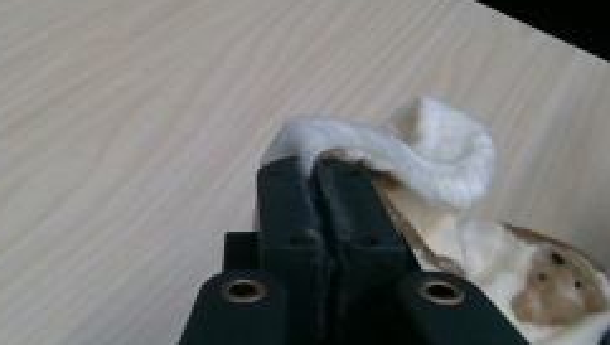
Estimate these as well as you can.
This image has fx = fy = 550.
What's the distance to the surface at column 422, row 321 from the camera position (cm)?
6.8 cm

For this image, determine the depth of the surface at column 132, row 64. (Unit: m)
0.285 m

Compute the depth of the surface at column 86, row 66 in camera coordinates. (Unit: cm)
27.8 cm

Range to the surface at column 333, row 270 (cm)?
8.7 cm

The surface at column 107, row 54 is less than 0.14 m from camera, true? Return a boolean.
false

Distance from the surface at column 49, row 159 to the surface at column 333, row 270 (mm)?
191 mm

